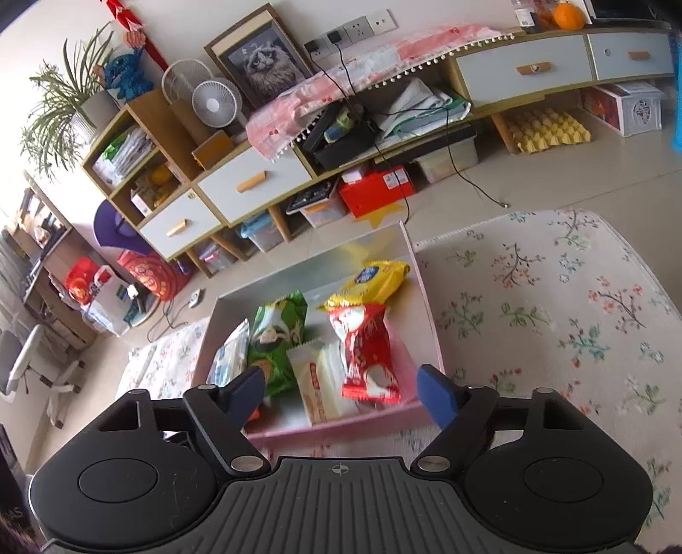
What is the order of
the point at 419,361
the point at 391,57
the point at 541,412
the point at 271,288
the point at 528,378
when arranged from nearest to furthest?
the point at 541,412 → the point at 528,378 → the point at 419,361 → the point at 271,288 → the point at 391,57

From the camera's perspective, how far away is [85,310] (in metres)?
1.390

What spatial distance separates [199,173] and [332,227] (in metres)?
0.522

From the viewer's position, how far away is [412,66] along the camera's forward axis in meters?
0.677

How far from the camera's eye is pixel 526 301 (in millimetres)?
234

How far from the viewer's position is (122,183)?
948 millimetres

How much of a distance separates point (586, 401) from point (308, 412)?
0.705 feet

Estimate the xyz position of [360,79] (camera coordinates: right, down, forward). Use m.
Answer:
(0.052, -0.586, 0.727)

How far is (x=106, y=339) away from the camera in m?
1.729

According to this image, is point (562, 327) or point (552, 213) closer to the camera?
point (562, 327)

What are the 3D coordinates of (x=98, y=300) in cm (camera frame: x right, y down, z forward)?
(-133.1, 3.7, 137.1)

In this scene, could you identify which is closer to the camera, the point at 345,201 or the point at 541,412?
the point at 541,412

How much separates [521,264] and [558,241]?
0.158ft

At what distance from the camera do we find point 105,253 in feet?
4.999

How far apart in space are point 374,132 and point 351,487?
960mm

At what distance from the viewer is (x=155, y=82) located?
870 millimetres

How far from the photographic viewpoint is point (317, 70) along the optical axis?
0.898m

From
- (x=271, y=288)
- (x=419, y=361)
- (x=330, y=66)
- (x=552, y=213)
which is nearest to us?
(x=419, y=361)

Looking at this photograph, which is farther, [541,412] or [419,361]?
[419,361]

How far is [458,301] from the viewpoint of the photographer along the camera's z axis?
0.269 m

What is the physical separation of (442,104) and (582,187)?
455 millimetres

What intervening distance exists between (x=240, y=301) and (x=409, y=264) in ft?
0.687

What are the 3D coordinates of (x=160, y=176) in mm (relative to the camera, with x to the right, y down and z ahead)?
(-740, -479, 1085)
